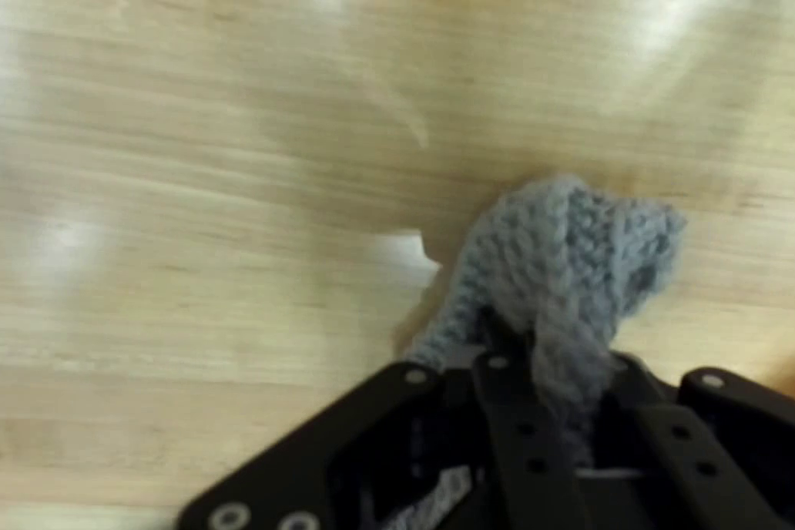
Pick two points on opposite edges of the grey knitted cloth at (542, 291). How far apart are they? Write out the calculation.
True size ≈ 4.3 cm
Endpoints: (462, 249), (616, 331)
Apparent size = √((616 - 462)² + (331 - 249)²) = 174 px
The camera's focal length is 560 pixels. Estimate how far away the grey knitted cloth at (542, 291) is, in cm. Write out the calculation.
Distance = focal length × true size / apparent size = 560 × 4.3 / 174 = 13.8 cm
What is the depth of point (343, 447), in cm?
9.6
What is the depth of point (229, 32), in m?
0.119
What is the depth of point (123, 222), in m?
0.146
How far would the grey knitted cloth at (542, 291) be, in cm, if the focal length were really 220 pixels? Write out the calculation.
Distance = focal length × true size / apparent size = 220 × 4.3 / 174 = 5.4 cm
